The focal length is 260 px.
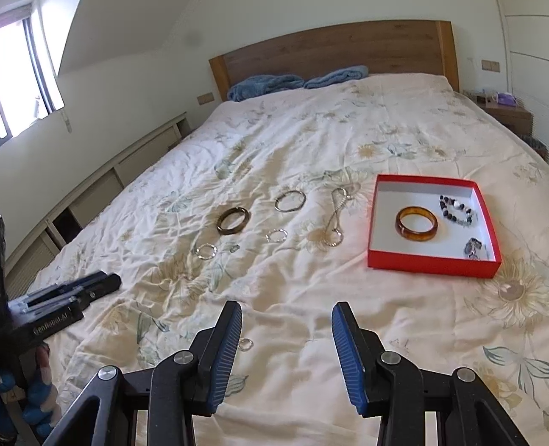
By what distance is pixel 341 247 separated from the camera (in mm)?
417

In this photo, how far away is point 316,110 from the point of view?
1133 mm

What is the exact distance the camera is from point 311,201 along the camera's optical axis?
1.751 feet

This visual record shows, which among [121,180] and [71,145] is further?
[121,180]

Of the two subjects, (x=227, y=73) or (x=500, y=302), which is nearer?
(x=500, y=302)

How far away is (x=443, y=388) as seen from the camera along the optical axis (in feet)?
0.18

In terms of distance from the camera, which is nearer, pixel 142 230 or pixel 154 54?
pixel 142 230

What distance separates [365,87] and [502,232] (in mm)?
1208

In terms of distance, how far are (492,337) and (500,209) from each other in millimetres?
262

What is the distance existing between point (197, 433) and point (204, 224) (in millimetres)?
423

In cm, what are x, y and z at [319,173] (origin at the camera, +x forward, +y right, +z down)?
(62.6, 10.8, -12.1)

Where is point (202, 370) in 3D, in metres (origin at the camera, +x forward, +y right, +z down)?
(0.068, -0.022, 0.044)

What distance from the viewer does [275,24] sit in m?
1.55

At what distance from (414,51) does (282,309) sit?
1905 millimetres

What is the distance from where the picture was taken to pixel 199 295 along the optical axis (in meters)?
0.42

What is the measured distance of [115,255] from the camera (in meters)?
0.59

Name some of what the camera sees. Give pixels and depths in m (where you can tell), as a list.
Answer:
- flowered bedspread [298,390]: 0.245 m
- wooden headboard [331,49]: 1.531 m
- chain [335,219]
- beaded bracelet [456,208]
- silver bangle [290,200]
- amber bangle [416,224]

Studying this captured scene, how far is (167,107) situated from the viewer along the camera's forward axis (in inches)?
79.96
